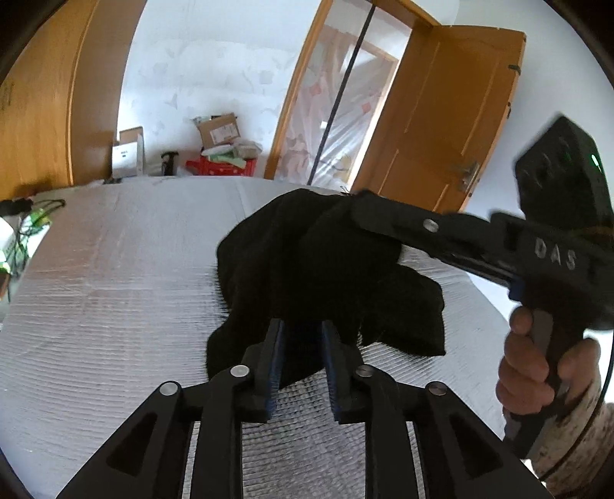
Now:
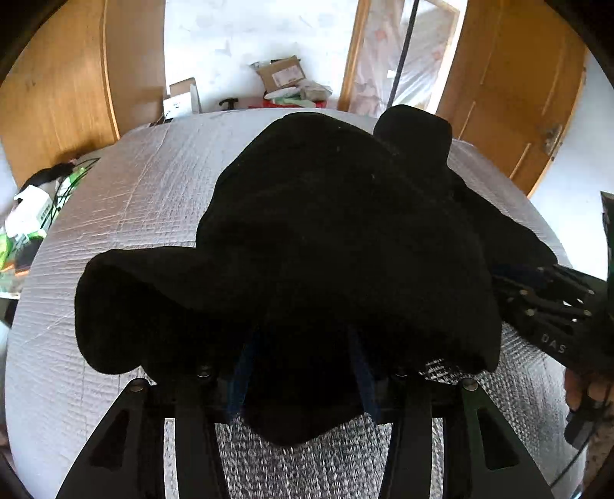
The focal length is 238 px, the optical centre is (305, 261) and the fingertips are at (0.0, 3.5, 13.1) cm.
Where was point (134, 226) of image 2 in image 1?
[101, 276]
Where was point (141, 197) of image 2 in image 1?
[104, 253]
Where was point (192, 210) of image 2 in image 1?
[141, 268]
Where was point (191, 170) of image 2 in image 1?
[139, 235]
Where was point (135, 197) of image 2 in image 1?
[99, 252]
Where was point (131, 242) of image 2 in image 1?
[100, 287]
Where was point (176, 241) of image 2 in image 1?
[132, 288]
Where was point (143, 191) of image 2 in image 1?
[104, 248]
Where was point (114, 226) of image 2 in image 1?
[85, 274]
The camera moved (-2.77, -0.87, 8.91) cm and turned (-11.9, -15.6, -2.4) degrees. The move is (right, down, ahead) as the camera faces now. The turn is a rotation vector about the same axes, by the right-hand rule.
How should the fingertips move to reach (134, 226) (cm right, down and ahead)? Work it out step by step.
Match in image 1: (101, 276)
Lens distortion: too large to triangulate
Depth ≈ 16.1 cm
Right of the camera ≈ -14.5 cm
Down from the camera ≈ -2.9 cm
From the fingertips = (right, down, depth) - fingertips = (-14.5, -2.9, 16.1) - (0.0, 3.5, 13.1) = (-14.5, -6.4, 3.0) cm
Between the fingers? no
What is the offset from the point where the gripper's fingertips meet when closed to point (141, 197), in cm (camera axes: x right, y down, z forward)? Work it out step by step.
Match in image 1: (104, 253)
Lens distortion: too large to triangulate
Depth ≈ 18.3 cm
Right of the camera ≈ -15.8 cm
Down from the camera ≈ -6.1 cm
From the fingertips = (right, down, depth) - fingertips = (-15.8, -6.1, 18.3) - (0.0, 3.5, 13.1) = (-15.8, -9.6, 5.2) cm
Between the fingers? no
